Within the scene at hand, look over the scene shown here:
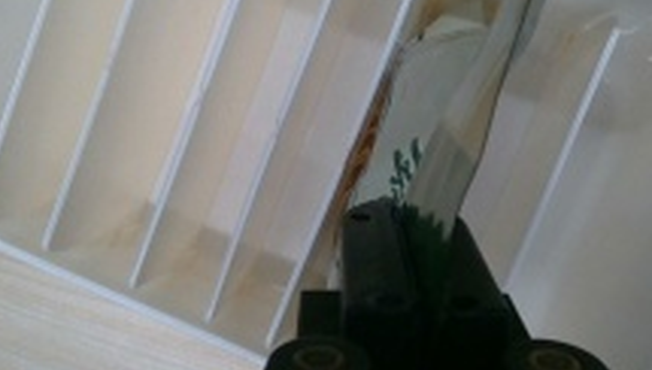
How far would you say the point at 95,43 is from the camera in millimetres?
224

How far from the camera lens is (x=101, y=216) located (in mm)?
232

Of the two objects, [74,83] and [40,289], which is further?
[40,289]

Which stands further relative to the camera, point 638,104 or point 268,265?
point 268,265

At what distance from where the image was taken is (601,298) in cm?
20.5

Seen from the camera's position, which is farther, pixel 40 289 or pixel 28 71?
pixel 40 289

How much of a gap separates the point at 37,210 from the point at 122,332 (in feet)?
0.215

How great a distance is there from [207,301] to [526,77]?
0.141 m

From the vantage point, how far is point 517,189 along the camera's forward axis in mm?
234

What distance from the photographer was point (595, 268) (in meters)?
0.220

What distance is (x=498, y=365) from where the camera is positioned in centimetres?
7.3

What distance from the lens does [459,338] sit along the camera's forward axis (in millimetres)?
78

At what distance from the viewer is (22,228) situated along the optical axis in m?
0.222

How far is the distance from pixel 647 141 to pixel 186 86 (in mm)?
166

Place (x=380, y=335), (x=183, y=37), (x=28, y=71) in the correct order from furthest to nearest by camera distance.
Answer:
(x=183, y=37), (x=28, y=71), (x=380, y=335)

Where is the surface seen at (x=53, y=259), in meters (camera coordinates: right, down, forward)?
(-0.089, 0.024, 0.215)

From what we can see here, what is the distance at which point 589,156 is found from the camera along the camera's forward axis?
0.782ft

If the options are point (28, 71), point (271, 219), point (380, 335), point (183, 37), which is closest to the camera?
point (380, 335)

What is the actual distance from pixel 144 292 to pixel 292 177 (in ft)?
0.233

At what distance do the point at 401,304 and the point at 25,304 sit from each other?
0.237 meters

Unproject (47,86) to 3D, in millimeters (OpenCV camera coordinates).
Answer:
(-90, -32, 213)

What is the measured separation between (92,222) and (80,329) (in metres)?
0.067

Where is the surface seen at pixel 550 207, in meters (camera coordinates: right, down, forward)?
(0.083, 0.008, 0.242)
